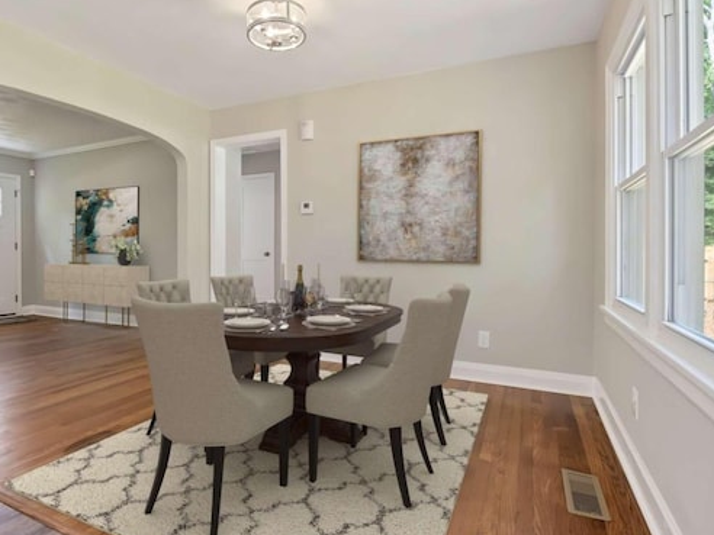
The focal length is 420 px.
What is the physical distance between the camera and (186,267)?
4.41 metres

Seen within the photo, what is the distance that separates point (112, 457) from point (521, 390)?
281cm

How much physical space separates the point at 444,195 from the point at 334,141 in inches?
46.7

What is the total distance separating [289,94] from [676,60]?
3.23m

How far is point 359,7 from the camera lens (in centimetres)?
261

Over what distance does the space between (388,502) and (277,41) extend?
8.48ft

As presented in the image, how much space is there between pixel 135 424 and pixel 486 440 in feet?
6.90

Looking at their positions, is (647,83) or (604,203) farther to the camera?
(604,203)

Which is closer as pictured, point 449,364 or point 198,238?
point 449,364

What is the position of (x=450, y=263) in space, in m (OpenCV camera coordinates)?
(0.78, -0.04, 3.62)

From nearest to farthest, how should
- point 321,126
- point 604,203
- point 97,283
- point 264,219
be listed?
1. point 604,203
2. point 321,126
3. point 97,283
4. point 264,219

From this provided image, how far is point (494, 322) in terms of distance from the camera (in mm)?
3530

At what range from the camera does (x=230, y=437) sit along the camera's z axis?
1.61 metres

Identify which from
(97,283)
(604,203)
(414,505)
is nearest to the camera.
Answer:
(414,505)

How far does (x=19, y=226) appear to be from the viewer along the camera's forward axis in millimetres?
6292

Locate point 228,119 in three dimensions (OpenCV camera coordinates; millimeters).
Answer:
(-1420, -1629, 4448)

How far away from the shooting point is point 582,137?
323 cm

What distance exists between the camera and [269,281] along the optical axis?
630 centimetres

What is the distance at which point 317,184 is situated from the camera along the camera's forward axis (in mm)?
4058

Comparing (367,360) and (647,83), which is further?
(367,360)

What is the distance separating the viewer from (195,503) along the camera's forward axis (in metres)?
1.77

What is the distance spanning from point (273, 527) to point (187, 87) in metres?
3.79

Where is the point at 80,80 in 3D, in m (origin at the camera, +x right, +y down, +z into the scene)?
(-2.22, -1.50, 3.15)
